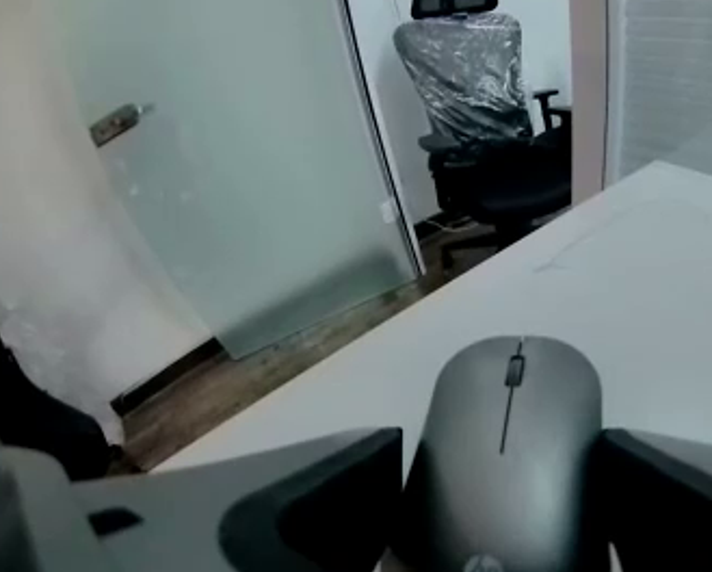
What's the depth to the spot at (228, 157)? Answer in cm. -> 110.2 centimeters
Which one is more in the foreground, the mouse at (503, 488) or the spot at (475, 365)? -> The mouse at (503, 488)
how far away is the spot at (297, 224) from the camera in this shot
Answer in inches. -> 49.6 inches
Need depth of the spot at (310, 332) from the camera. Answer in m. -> 1.488 meters
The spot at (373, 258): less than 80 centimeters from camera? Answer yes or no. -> No
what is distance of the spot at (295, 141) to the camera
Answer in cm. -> 110.9 centimeters
